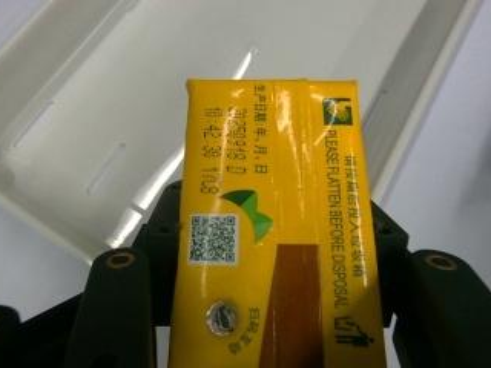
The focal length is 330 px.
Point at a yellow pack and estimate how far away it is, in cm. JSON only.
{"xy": [276, 298], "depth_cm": 7.2}
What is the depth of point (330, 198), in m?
0.078
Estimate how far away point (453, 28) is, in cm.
18.0
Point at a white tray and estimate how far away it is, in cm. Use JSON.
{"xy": [59, 132], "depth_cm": 20.1}
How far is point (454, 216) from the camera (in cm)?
19.0
